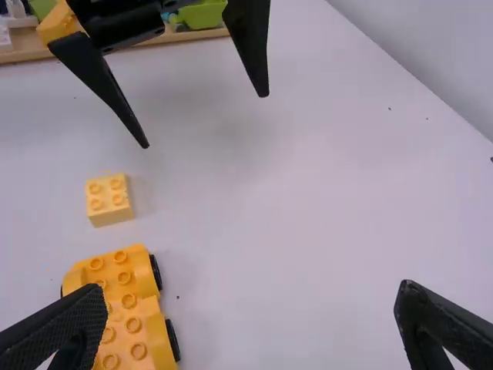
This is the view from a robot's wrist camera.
The side of the gripper that the yellow block near 108,204 is on is the left.
The approach depth from the fingertips to the yellow block near 108,204 is about 13.9 cm.
Relative to my fingers, the wheel near 172,335 is on my left.
The gripper's remaining advance to be level with the wheel near 172,335 is 6.2 cm.
Judging by the wrist camera, the tool tip reaches alignment with the wheel near 172,335 by moving down.
